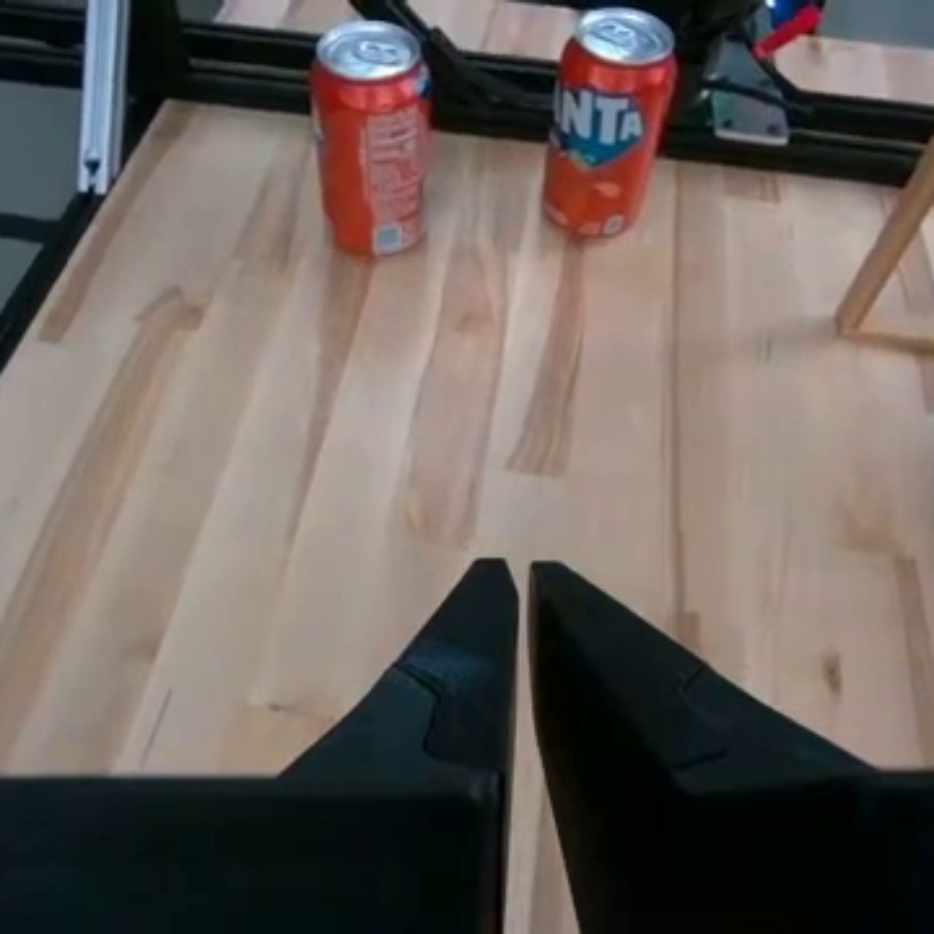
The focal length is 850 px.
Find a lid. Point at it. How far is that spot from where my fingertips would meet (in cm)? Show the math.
Where the fingertips would meet: at (538, 602), depth ≈ 10.9 cm
Lid: at (367, 50), depth ≈ 44.2 cm
Ahead = object depth - fingertip depth = 44.2 - 10.9 = 33.3 cm
Right of the fingertips ≈ -5.8 cm
Down from the fingertips ≈ -23.3 cm
Straight-line distance = √(ahead² + right² + down²) = √(33.3² + (-5.8)² + (-23.3)²) = 41.1 cm
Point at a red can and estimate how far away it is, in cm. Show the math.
Location: (613, 92)
Edge pixels: (555, 114), (660, 130)
Size in the image = √((660 - 555)² + (130 - 114)²) = 106 px
Real size ≈ 6.0 cm
Distance from the camera = focal length × real size / size in the image = 850 × 6.0 / 106 = 48.1 cm
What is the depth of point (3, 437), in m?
0.443
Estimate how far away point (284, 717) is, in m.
0.365
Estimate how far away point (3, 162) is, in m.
1.933
